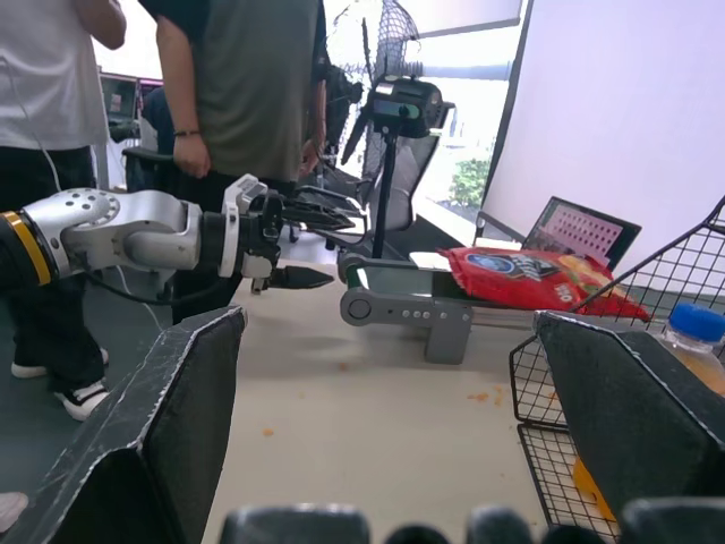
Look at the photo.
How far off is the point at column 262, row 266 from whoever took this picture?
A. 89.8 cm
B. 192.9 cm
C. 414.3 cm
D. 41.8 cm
D. 41.8 cm
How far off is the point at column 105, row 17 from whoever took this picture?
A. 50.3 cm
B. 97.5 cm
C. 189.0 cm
B. 97.5 cm
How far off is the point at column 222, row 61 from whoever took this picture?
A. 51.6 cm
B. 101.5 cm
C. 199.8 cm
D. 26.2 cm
B. 101.5 cm
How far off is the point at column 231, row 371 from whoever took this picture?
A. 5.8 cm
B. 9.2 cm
B. 9.2 cm
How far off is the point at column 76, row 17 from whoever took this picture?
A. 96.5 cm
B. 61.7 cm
A. 96.5 cm
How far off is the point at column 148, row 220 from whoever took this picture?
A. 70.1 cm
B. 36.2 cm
B. 36.2 cm
